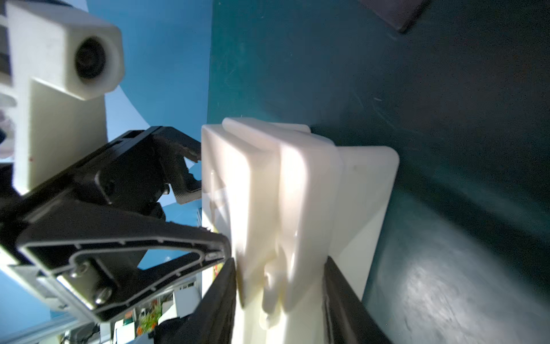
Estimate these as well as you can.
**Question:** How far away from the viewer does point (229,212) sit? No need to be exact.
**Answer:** 95mm

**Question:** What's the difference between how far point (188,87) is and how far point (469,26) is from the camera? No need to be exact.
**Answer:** 386mm

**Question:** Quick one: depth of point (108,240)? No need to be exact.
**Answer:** 84mm

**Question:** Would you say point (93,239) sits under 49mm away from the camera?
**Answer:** No

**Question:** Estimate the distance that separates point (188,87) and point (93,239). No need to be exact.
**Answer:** 457mm

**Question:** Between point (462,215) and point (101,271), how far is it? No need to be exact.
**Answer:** 178mm

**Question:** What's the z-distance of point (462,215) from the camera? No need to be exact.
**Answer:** 89mm

